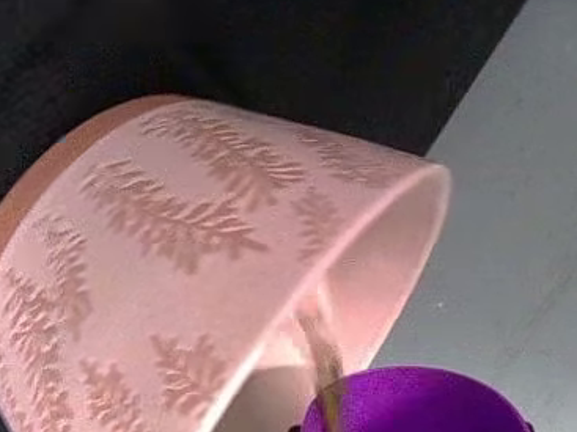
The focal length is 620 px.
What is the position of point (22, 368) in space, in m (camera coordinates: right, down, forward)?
(-0.055, 0.032, 0.136)

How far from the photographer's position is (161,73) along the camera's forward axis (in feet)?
0.570

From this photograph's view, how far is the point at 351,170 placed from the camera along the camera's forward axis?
0.132 m

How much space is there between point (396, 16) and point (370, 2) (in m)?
0.035

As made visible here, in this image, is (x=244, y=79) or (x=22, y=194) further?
(x=244, y=79)

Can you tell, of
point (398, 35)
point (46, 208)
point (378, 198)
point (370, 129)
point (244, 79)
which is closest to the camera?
point (378, 198)

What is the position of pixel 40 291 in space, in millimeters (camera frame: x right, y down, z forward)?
(-51, 16, 135)

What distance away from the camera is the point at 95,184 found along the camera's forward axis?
0.461 feet

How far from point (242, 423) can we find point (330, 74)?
14.4cm

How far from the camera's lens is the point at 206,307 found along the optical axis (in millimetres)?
113

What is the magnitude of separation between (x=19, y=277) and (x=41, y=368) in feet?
0.069

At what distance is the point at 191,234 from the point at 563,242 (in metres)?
0.671

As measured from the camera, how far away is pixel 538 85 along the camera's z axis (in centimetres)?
74.9

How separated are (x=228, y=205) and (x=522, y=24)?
764 mm

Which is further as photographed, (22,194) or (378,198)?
(22,194)

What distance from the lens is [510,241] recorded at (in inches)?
28.19

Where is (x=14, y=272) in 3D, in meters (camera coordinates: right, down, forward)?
(-0.058, 0.012, 0.141)

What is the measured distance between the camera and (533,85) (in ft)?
2.465

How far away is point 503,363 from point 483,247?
138 mm

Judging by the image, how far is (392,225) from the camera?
0.202 meters

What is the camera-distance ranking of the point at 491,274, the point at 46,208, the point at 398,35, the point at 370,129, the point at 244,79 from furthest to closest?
the point at 491,274 > the point at 370,129 > the point at 398,35 > the point at 244,79 > the point at 46,208

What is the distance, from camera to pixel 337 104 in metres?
0.286

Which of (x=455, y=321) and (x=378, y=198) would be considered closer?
(x=378, y=198)
